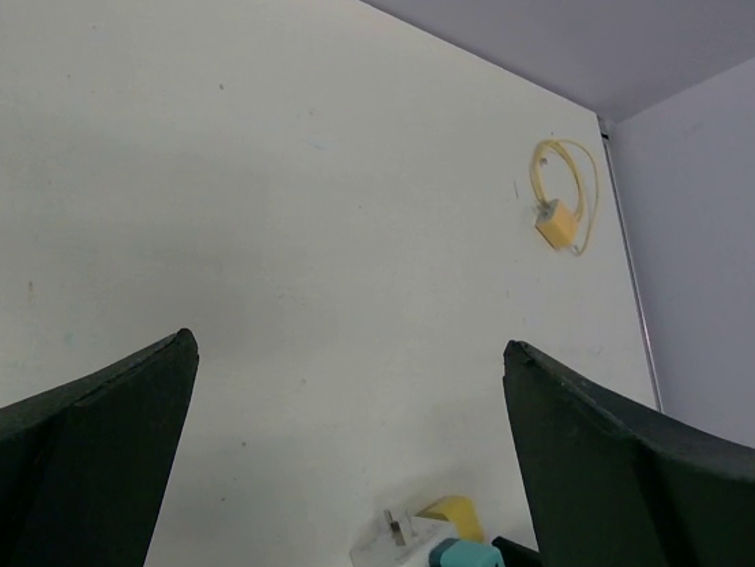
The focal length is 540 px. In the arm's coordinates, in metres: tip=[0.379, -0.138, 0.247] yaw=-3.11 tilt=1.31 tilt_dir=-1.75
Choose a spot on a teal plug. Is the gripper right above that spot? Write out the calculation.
Teal plug: pixel (473, 564)
Spot straight below the gripper: (127, 416)
Offset right in the image ≈ 0.198 m
Offset up in the image ≈ -0.083 m
Image right, in the arm's axes = (cos(yaw), sin(yaw)) = (cos(-3.11), sin(-3.11)) = (-1.000, -0.032)
Image up, in the arm's axes = (-sin(yaw), cos(yaw)) = (0.032, -1.000)
Move = offset right × image right + offset up × image up = 0.198 × (-1.000, -0.032) + (-0.083) × (0.032, -1.000) = (-0.201, 0.077) m
Goal = tip + move = (0.379, -0.138) + (-0.201, 0.077) = (0.178, -0.061) m
Distance to move = √((-0.201)² + 0.077²) = 0.215 m
Lined up (within 0.02 m)? 0.215 ≥ 0.02, so no
